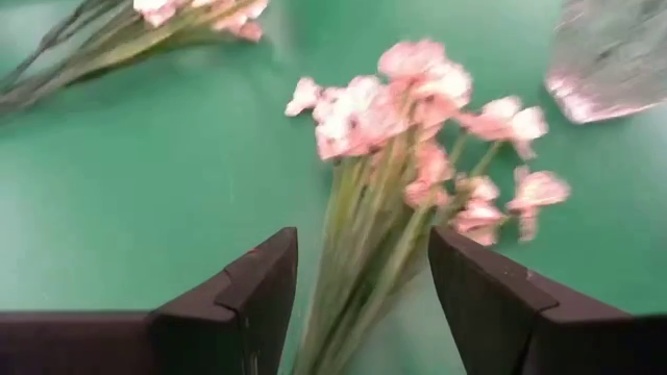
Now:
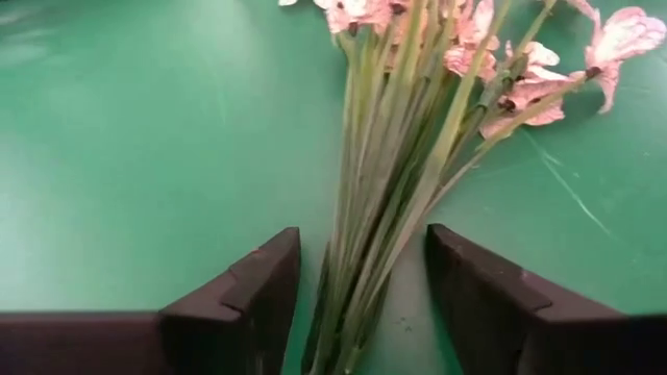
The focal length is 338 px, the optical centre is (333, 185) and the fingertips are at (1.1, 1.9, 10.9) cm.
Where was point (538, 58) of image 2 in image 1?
[480, 193]
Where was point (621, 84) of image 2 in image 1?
[540, 222]
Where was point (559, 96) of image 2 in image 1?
[492, 227]
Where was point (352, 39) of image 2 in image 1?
[336, 166]
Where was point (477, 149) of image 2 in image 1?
[419, 268]
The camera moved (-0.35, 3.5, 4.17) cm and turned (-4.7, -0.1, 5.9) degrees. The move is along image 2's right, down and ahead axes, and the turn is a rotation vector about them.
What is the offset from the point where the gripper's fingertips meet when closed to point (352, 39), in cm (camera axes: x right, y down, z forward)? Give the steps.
Match in image 1: (336, 166)
Lens distortion: small
With the camera's turn undone = (336, 166) rotated by (4.7, 0.1, -5.9) degrees = (333, 138)
Disparity in y = 138 − 39 = 99 px
Pixels from centre = 138 − 185 = -47 px
Depth = (focal length × move down − pixels from centre × move ahead) / disparity = (338 × 3.5 − (-47) × 4.17) / 99 = (1183 − (-195.99)) / 99 = 1378.99 / 99 = 13.9 cm
Right of the camera = (x − centre x) × depth / focal length = (352 − 333) × 13.9 / 338 = 0.8 cm
Down from the camera = (y − centre y) × depth / focal length = (39 − 185) × 13.9 / 338 = -6.0 cm
From the fingertips = (right, down, depth) − fingertips = (0.8, -6.0, 13.9) − (1.1, 1.9, 10.9) = (-0.3, -7.9, 3.0) cm
If I closed now, would that point be between the fingertips? no
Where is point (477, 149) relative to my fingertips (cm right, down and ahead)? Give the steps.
Match in image 1: (419, 268)
Lens distortion: small
With the camera's turn undone = (419, 268) rotated by (4.7, 0.1, -5.9) degrees = (425, 230)
Disparity in y = 230 − 149 = 81 px
Pixels from centre = 230 − 185 = 45 px
Depth = (focal length × move down − pixels from centre × move ahead) / disparity = (338 × 3.5 − 45 × 4.17) / 81 = (1183 − 187.65) / 81 = 995.35 / 81 = 12.3 cm
Right of the camera = (x − centre x) × depth / focal length = (477 − 333) × 12.3 / 338 = 5.2 cm
Down from the camera = (y − centre y) × depth / focal length = (149 − 185) × 12.3 / 338 = -1.3 cm
From the fingertips = (right, down, depth) − fingertips = (5.2, -1.3, 12.3) − (1.1, 1.9, 10.9) = (4.1, -3.2, 1.4) cm
If I closed now, would that point be between the fingertips? no
